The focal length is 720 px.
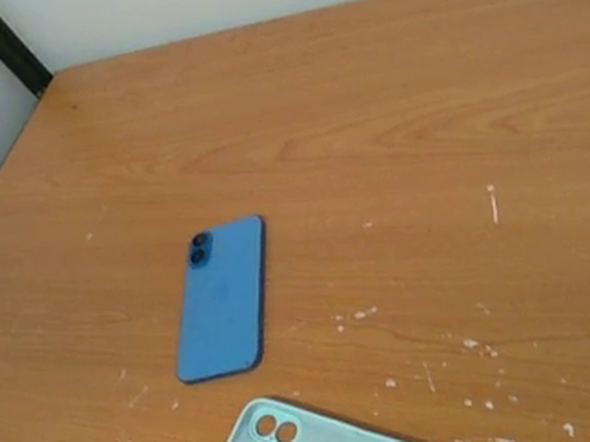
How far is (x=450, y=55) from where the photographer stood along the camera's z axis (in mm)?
629

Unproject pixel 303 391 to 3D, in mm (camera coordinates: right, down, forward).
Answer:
(5, 117, 482)

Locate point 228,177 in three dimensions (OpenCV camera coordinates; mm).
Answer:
(-62, -39, 659)

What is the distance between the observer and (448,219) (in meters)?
0.520

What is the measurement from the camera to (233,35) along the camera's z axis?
0.809m

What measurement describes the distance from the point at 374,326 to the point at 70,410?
26.3 cm

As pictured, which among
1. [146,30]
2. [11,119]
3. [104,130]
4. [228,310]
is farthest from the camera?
[11,119]

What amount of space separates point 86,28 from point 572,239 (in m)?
0.673

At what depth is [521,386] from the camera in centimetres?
42.2

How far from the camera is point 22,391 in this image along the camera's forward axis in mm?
603

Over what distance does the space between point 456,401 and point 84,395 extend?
305mm

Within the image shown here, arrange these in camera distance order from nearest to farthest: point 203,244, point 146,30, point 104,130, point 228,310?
1. point 228,310
2. point 203,244
3. point 104,130
4. point 146,30

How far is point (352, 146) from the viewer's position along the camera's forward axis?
61.1 cm

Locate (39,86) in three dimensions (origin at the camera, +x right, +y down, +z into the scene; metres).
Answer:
(-0.364, -0.191, 1.001)

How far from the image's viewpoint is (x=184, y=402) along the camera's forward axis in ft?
1.704

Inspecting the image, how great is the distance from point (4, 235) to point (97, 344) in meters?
0.247

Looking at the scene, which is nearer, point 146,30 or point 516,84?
point 516,84

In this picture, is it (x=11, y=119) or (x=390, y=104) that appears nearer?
(x=390, y=104)

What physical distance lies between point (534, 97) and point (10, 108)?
71.5cm

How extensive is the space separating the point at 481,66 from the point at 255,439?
13.84 inches

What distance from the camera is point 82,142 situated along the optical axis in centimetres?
81.6

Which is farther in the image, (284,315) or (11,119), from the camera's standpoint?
(11,119)

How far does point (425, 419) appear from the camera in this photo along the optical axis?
43.4 centimetres
